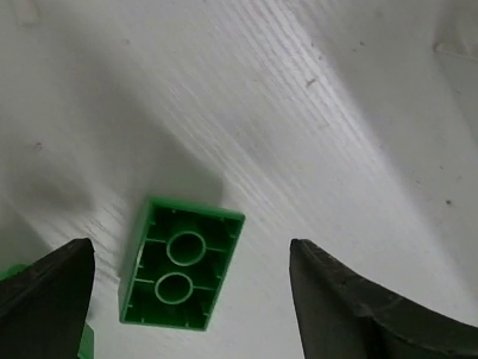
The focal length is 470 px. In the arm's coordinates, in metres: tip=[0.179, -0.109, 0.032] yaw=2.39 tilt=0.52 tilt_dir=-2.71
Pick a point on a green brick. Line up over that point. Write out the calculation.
Green brick: at (180, 266)
Spot straight below the gripper: (185, 239)
Offset right in the image ≈ -0.002 m
Offset up in the image ≈ -0.010 m
Image right, in the arm's axes = (cos(yaw), sin(yaw)) = (cos(2.39), sin(2.39)) = (-0.731, 0.683)
Image up, in the arm's axes = (-sin(yaw), cos(yaw)) = (-0.683, -0.731)
Move = offset right × image right + offset up × image up = -0.002 × (-0.731, 0.683) + (-0.010) × (-0.683, -0.731) = (0.008, 0.006) m
New position = tip + move = (0.179, -0.109) + (0.008, 0.006) = (0.187, -0.103) m
Distance to move = √(0.008² + 0.006²) = 0.010 m
Lined up before moving (within 0.02 m)? 0.010 < 0.02, so yes
